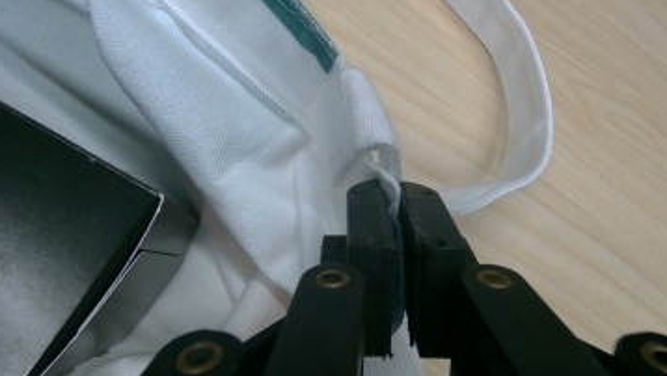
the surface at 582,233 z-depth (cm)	17.8
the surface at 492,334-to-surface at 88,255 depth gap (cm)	3.4
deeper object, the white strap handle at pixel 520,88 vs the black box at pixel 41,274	white strap handle
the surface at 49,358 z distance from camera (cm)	8.7
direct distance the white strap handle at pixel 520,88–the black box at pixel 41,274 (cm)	18.9
